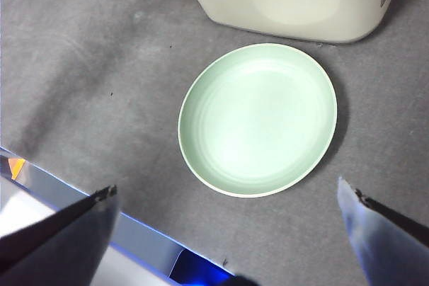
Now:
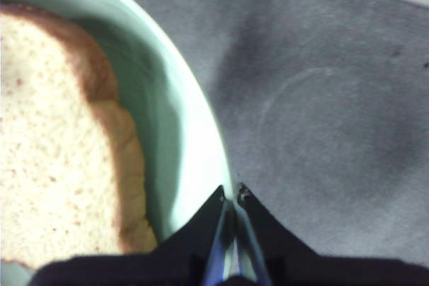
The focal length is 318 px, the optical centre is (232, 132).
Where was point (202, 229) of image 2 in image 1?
on the gripper
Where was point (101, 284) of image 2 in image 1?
on the gripper
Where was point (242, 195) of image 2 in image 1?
on the gripper
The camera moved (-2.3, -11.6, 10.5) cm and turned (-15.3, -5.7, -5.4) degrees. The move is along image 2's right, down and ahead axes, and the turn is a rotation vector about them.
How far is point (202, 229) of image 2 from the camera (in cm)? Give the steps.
In image 1: it moves with the camera, so can't triangulate
Estimated depth ≈ 9.2 cm
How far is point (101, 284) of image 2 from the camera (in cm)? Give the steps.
In image 1: it moves with the camera, so can't triangulate
Estimated depth ≈ 5.3 cm
